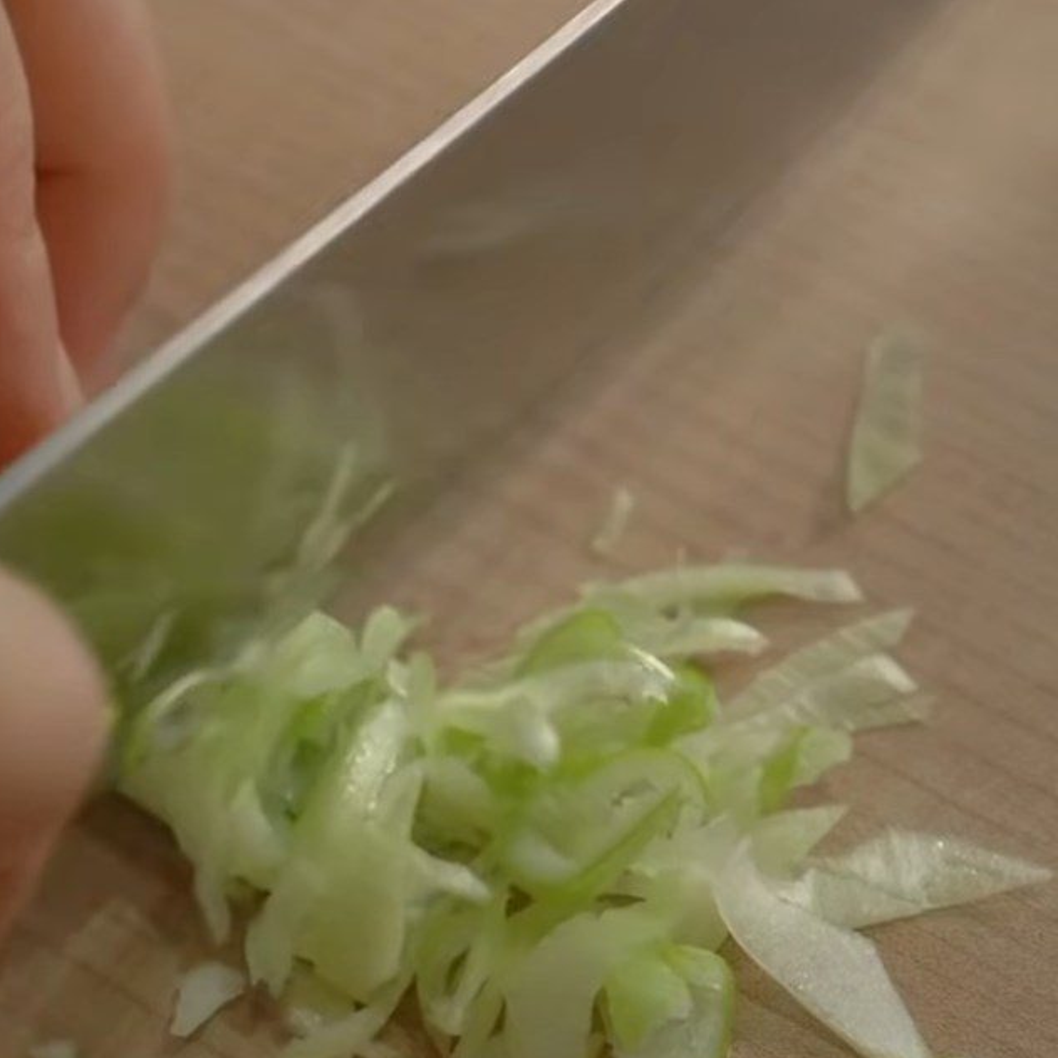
Please report the distance between the lens and the white vegetable slice at x=733, y=584. Roughly is fine. Say it as you would aloud.
ten inches
Need depth of the chopped green onion at x=886, y=418 from the camera. Roughly is fine. Say it as you would aloud.
ten inches
When you look at this picture and think about how far things are from the camera, which would you say is nearer, the spot at pixel x=859, y=847 or the spot at pixel x=1021, y=99?
the spot at pixel x=859, y=847
From the chopped green onion at x=886, y=418, how far is the white vegetable slice at x=733, y=584? Roughly is fine. Say it as you would aloud.
one inch
How far apart, point to point, are the spot at pixel x=592, y=518 and the spot at pixel x=1021, y=99? Roughly is fine. Say it as you would aloud.
three inches
The shredded vegetable at x=906, y=879 is how far from the camera? Roughly is fine. Say it as you would aloud.
nine inches
depth from camera for the spot at pixel x=165, y=745
Roughly is fine. Say it as you would aloud.
nine inches
